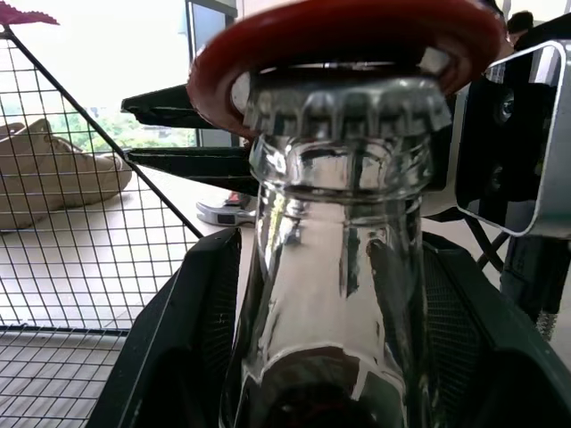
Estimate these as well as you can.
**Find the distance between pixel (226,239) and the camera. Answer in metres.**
Maybe 0.094 m.

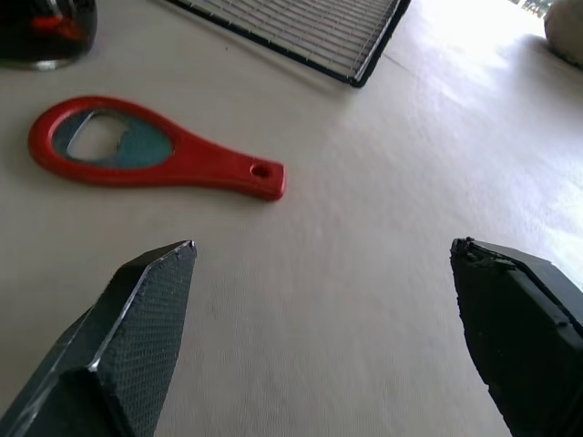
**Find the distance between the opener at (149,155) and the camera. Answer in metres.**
Maybe 0.139 m.

